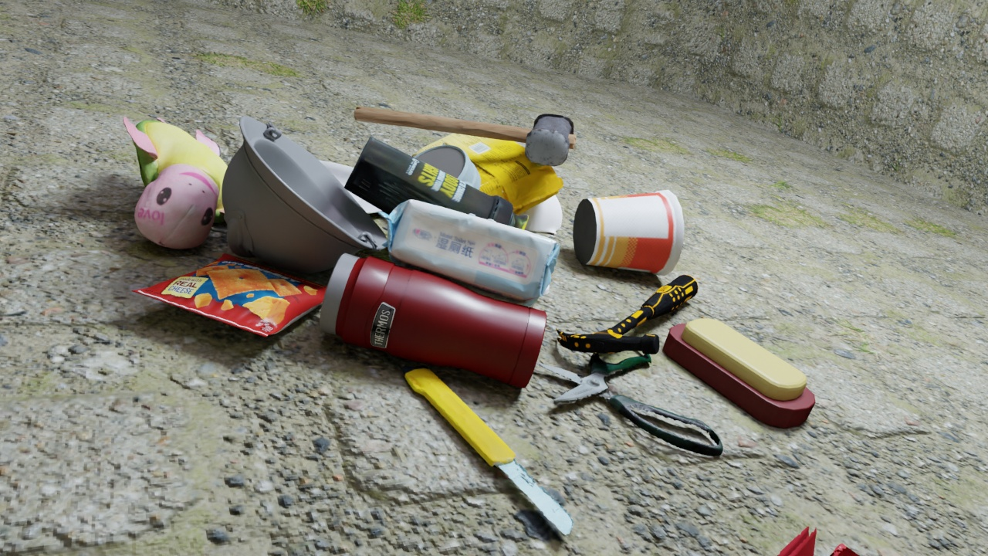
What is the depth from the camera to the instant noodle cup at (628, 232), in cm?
101.3
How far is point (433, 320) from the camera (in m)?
0.636
